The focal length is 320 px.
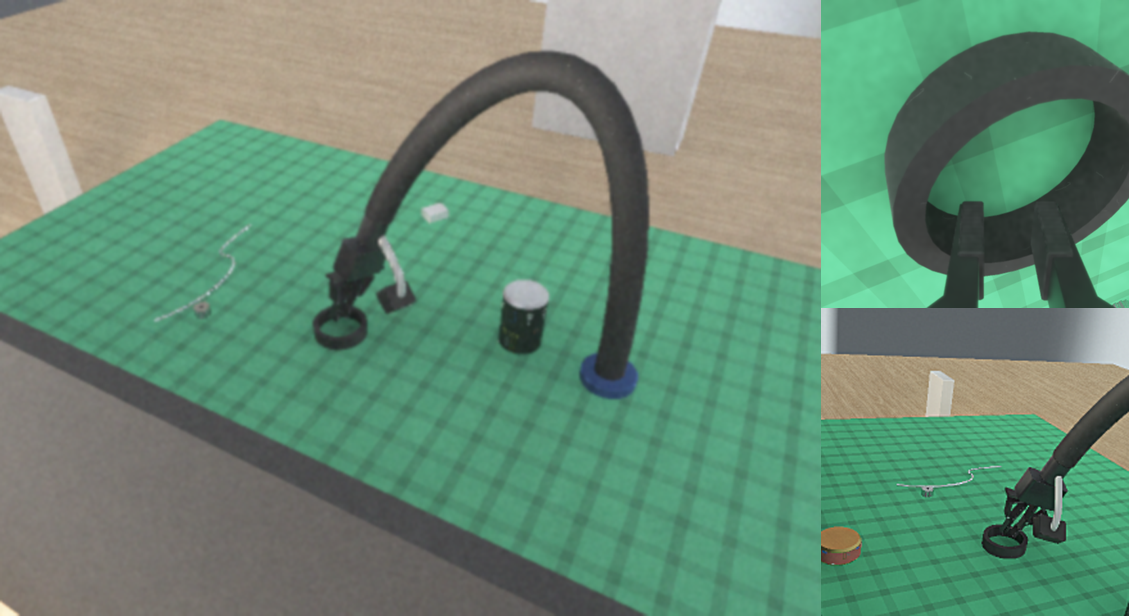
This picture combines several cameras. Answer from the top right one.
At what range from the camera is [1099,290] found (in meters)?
0.26

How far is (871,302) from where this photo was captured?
16.6 centimetres

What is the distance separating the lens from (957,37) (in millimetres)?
91

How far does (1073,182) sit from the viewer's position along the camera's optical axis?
5.72 inches

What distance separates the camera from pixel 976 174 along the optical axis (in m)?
0.13

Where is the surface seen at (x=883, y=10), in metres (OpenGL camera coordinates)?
(-0.023, 0.036, -0.081)

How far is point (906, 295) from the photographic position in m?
0.17

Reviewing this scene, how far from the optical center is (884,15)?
8.2 centimetres

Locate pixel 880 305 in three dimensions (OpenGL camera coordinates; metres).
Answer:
(-0.050, -0.080, -0.170)

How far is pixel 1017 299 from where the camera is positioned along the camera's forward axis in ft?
0.73

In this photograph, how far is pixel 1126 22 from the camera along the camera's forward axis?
0.347 feet

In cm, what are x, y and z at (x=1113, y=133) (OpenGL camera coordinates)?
(5.2, 0.8, -12.0)
